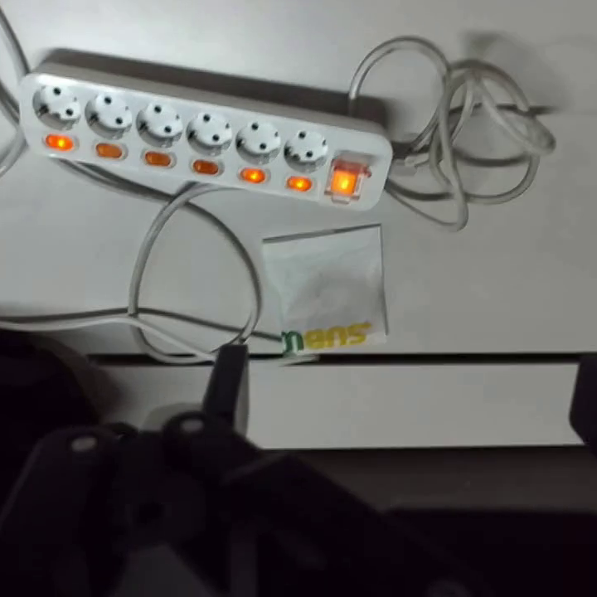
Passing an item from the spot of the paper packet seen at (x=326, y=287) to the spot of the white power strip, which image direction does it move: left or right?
left
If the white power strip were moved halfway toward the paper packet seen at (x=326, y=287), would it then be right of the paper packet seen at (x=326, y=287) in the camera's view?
no
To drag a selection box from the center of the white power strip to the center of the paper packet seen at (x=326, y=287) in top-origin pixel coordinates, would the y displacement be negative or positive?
positive
